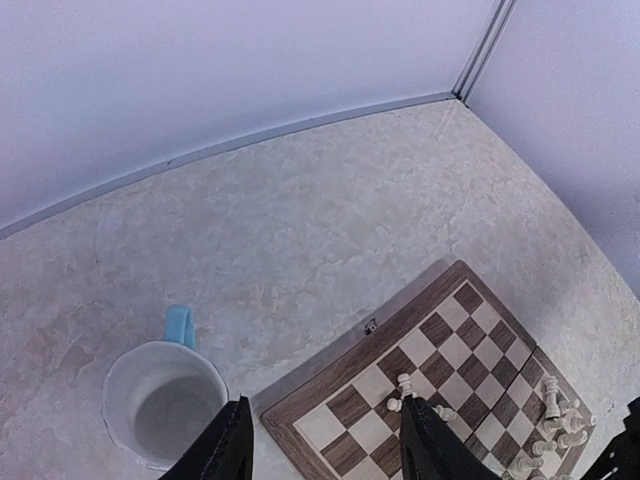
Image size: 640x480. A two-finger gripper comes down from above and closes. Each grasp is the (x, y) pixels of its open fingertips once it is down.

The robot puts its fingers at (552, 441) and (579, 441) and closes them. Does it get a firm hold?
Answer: Yes

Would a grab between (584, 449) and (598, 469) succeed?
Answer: No

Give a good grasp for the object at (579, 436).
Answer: [[558, 433], [573, 447]]

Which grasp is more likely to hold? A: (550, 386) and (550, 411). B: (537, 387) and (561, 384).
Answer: B

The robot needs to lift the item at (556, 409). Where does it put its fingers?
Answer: [[549, 372], [551, 425]]

